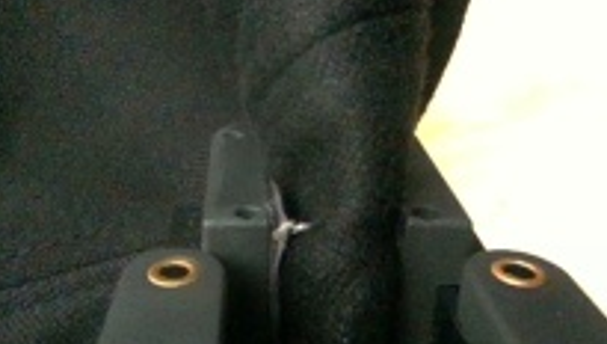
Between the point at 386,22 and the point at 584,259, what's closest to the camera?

the point at 386,22

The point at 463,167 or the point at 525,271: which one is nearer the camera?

the point at 525,271

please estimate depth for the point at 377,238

~8.0 centimetres

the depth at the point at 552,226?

~31.6 centimetres

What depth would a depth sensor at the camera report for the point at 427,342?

~8.4 centimetres

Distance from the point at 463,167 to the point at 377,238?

~29.0 centimetres

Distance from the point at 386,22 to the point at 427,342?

~4.1 centimetres

